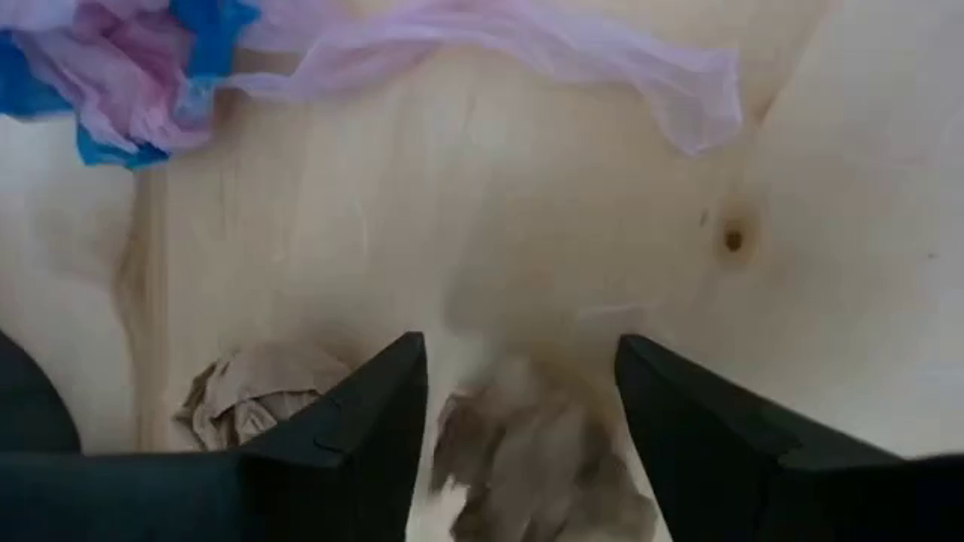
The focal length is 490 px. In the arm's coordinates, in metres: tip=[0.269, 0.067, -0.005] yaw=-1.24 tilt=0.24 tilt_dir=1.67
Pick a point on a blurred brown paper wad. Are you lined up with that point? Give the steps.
Blurred brown paper wad: at (526, 450)
Where the gripper would land: (532, 355)
Offset right in the image ≈ 0.000 m
Offset up in the image ≈ -0.023 m
Image right, in the arm's axes = (cos(yaw), sin(yaw)) = (cos(-1.24), sin(-1.24)) = (0.325, -0.946)
Image up, in the arm's axes = (-sin(yaw), cos(yaw)) = (0.946, 0.325)
Move = offset right × image right + offset up × image up = 0.000 × (0.325, -0.946) + (-0.023) × (0.946, 0.325) = (-0.022, -0.007) m
Goal = tip + move = (0.269, 0.067) + (-0.022, -0.007) = (0.247, 0.060) m
Distance to move = √((-0.022)² + (-0.007)²) = 0.023 m
Lined up (within 0.02 m)? 0.023 ≥ 0.02, so no
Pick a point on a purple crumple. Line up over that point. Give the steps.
Purple crumple: at (104, 60)
Where the gripper would land: (532, 355)
Offset right in the image ≈ -0.093 m
Offset up in the image ≈ 0.064 m
Image right, in the arm's axes = (cos(yaw), sin(yaw)) = (cos(-1.24), sin(-1.24)) = (0.325, -0.946)
Image up, in the arm's axes = (-sin(yaw), cos(yaw)) = (0.946, 0.325)
Move = offset right × image right + offset up × image up = -0.093 × (0.325, -0.946) + 0.064 × (0.946, 0.325) = (0.030, 0.109) m
Goal = tip + move = (0.269, 0.067) + (0.030, 0.109) = (0.299, 0.176) m
Distance to move = √(0.030² + 0.109²) = 0.113 m
Lined up before the move (within 0.02 m)? 0.113 ≥ 0.02, so no
